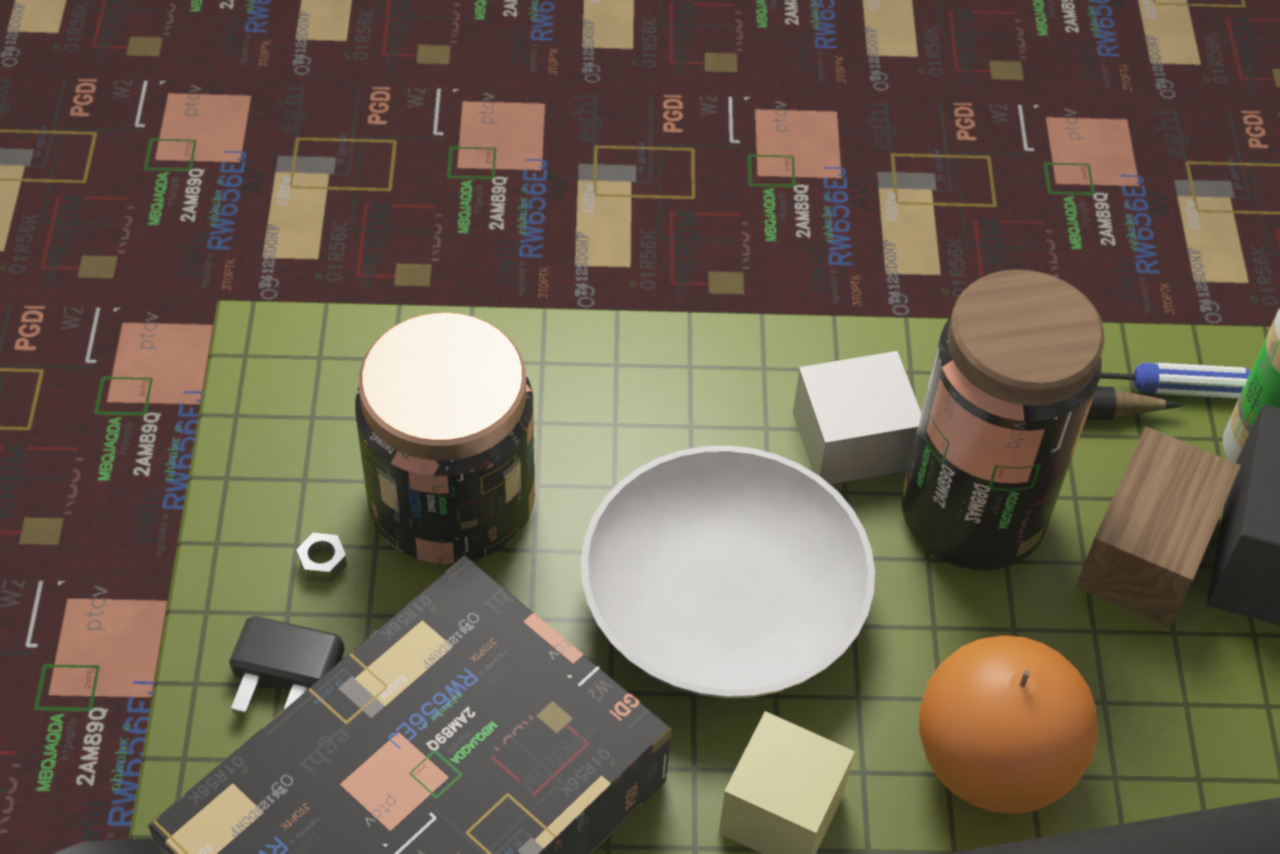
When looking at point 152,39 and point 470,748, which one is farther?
point 152,39

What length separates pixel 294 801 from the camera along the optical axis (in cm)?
80.8

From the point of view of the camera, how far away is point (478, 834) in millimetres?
802

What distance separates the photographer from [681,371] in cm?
100.3

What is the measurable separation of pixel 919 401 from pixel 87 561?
1.012 m

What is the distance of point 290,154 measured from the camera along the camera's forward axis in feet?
6.812

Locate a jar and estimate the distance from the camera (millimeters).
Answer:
(446,437), 857 millimeters

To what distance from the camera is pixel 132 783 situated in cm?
166.3

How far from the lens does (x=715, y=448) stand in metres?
0.938

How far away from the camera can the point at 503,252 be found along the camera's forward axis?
2.009 metres

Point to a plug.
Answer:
(281, 658)

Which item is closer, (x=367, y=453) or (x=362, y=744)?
(x=362, y=744)

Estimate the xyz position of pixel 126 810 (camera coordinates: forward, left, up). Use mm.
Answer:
(1648, 415, -310)

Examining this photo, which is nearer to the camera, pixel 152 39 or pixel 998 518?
pixel 998 518

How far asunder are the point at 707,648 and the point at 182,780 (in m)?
0.234

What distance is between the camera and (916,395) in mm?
999

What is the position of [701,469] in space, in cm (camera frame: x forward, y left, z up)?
(94.1, -2.8, -2.0)

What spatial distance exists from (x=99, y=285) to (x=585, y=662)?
124.7 centimetres

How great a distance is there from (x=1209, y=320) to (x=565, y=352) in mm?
1145
